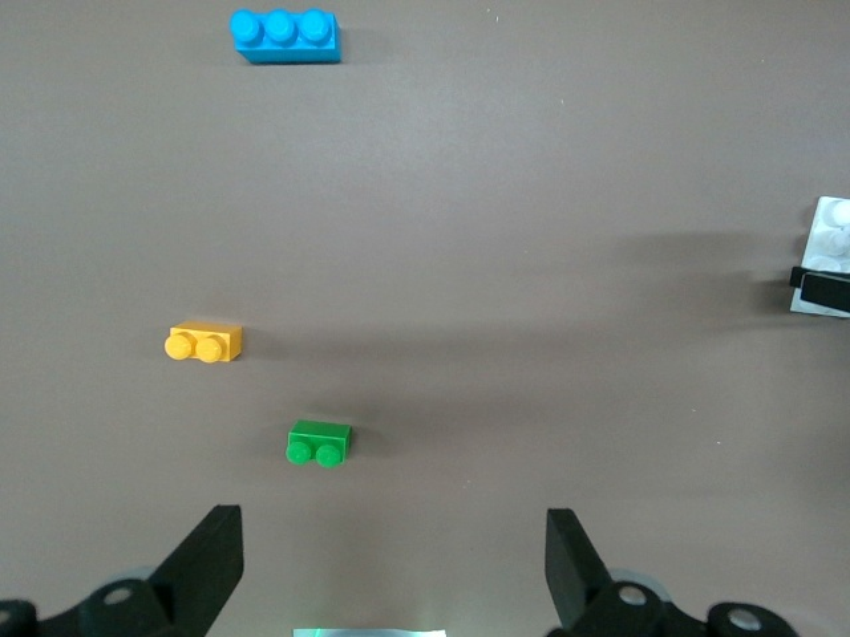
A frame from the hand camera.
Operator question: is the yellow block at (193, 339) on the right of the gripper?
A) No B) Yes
A
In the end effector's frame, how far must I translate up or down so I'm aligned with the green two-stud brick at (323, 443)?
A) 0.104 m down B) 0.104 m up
A
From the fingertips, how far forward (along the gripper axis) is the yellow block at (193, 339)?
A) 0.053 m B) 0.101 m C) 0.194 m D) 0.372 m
D
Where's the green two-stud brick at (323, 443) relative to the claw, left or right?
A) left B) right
A
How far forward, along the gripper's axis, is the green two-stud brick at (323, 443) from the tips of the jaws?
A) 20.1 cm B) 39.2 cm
B
